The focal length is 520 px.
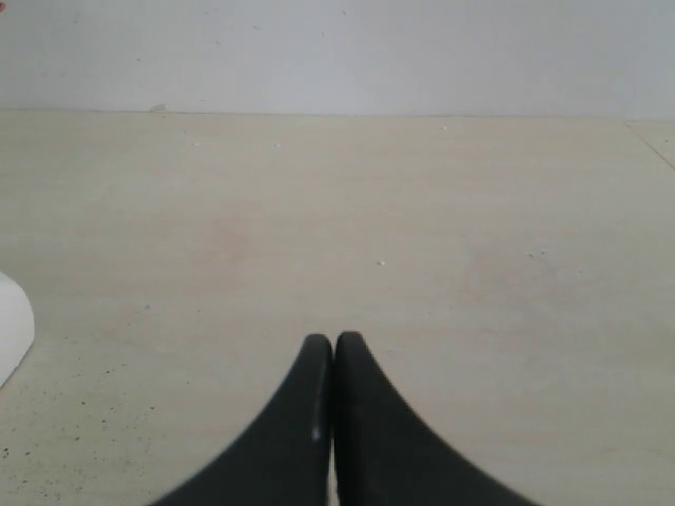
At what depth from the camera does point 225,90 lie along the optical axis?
25.57 inches

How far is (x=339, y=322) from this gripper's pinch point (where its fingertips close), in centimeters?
24.0

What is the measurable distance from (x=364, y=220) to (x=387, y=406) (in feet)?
1.25

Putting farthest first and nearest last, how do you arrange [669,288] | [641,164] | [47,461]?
[641,164]
[669,288]
[47,461]

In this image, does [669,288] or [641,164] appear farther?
[641,164]

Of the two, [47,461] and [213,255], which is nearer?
[47,461]

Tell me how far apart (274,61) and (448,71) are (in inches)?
8.23

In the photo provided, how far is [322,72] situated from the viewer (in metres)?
0.63

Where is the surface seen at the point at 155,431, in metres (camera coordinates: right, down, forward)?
(-0.099, 0.109, 0.288)

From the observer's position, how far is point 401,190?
50.8cm

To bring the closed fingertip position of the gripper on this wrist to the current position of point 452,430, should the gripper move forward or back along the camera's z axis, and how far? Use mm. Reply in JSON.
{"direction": "forward", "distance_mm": 170}

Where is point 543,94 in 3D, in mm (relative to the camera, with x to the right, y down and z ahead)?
(254, -169, 640)

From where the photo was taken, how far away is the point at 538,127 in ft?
2.08

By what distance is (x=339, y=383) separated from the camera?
9.5 centimetres

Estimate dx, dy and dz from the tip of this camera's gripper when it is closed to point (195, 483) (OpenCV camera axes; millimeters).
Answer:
(-16, -2, -57)

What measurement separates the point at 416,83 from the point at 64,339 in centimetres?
47.6

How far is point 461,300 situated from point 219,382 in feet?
0.58

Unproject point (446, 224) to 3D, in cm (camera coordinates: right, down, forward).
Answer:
(9.8, -0.7, 45.9)

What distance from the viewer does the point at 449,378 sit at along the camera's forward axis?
0.32 metres

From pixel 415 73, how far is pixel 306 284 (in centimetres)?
35.3

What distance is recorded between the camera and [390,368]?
326 millimetres

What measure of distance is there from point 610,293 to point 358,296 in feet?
0.61

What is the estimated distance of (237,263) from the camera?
1.349ft

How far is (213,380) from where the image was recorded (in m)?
0.32

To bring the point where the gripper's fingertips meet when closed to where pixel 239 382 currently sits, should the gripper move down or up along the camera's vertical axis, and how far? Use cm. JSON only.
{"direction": "down", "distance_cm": 5.9}

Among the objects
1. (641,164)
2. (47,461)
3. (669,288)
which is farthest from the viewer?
(641,164)
